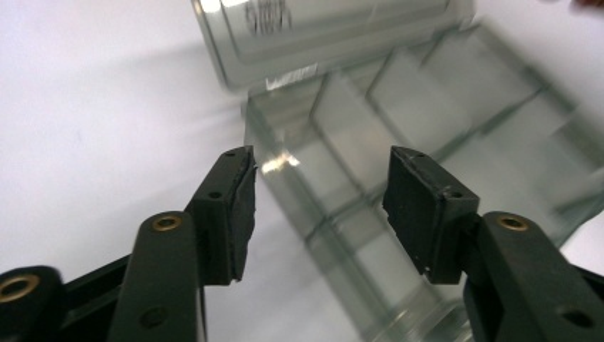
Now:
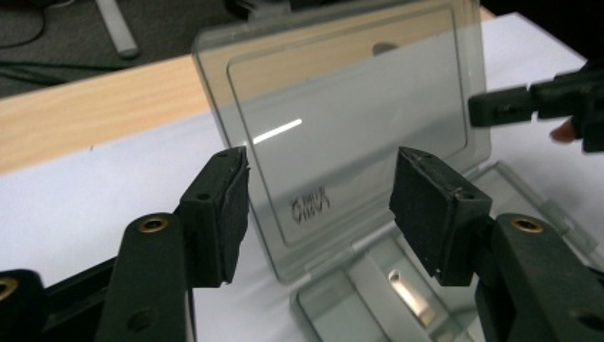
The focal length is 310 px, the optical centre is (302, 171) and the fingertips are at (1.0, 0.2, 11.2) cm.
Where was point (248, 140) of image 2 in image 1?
out of view
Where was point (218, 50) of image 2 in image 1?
out of view
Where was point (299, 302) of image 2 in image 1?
[252, 104]
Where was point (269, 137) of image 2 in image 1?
out of view
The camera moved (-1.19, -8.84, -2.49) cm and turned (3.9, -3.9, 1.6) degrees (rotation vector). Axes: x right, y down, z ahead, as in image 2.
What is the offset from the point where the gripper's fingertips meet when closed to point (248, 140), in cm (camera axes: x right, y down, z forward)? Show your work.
In image 1: out of view, so can't triangulate
Depth ≈ 15.7 cm
Right of the camera = (x − centre x) × depth ÷ focal length = (248 − 302) × 15.7 ÷ 310 = -2.7 cm
Down from the camera = (y − centre y) × depth ÷ focal length = (140 − 171) × 15.7 ÷ 310 = -1.6 cm
From the fingertips = (right, down, depth) − fingertips = (-2.7, -1.6, 15.7) − (1.0, 0.2, 11.2) = (-3.7, -1.8, 4.5) cm
Between the fingers? no
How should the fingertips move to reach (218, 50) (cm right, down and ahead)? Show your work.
In image 1: out of view, so can't triangulate
Depth ≈ 14.3 cm
Right of the camera = (x − centre x) × depth ÷ focal length = (218 − 302) × 14.3 ÷ 310 = -3.9 cm
Down from the camera = (y − centre y) × depth ÷ focal length = (50 − 171) × 14.3 ÷ 310 = -5.6 cm
From the fingertips = (right, down, depth) − fingertips = (-3.9, -5.6, 14.3) − (1.0, 0.2, 11.2) = (-4.9, -5.8, 3.1) cm
Between the fingers? no
